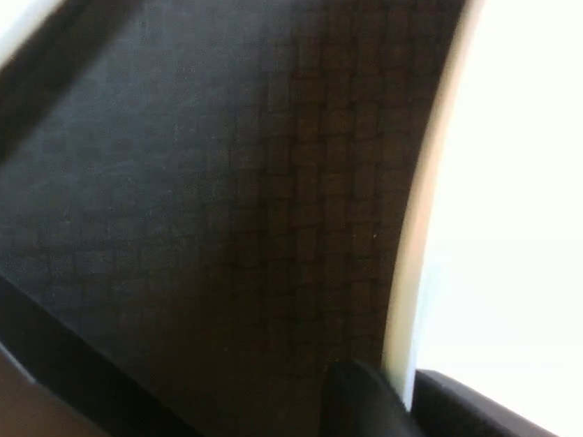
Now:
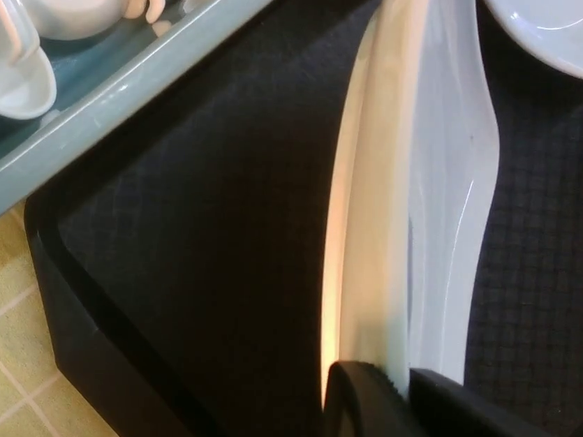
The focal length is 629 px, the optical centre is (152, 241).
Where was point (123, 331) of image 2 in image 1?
[74, 368]
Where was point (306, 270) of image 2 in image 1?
[334, 232]
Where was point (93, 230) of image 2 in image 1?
[7, 222]
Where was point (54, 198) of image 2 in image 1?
out of view
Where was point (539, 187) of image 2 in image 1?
out of view
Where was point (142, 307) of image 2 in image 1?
[98, 324]
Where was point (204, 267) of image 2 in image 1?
[184, 251]
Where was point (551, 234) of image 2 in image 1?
out of view
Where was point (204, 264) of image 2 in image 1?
[183, 247]
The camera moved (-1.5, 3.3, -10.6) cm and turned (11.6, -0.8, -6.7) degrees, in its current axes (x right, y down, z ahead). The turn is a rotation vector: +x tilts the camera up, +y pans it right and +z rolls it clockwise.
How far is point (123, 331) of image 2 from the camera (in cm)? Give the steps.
Match in image 1: (74, 368)
Lens distortion: small
Corrected for the turn = (74, 368) rotated by (-11.6, 0.8, 6.7) degrees = (55, 497)
Shift in y = 497 - 331 = 166 px
Pixels from centre = 497 - 241 = 256 px
Depth = (focal length · move down - pixels from centre · move ahead) / shift = (629 · 3.3 - 256 · (-10.6)) / 166 = (2075.7 - (-2713.6)) / 166 = 4789.3 / 166 = 28.9 cm
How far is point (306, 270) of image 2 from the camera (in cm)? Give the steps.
Match in image 1: (334, 232)
Lens distortion: small
Corrected for the turn = (334, 232) rotated by (-11.6, 0.8, 6.7) degrees = (340, 383)
Shift in y = 383 - 270 = 113 px
Pixels from centre = 383 - 241 = 142 px
Depth = (focal length · move down - pixels from centre · move ahead) / shift = (629 · 3.3 - 142 · (-10.6)) / 113 = (2075.7 - (-1505.2)) / 113 = 3580.9 / 113 = 31.7 cm
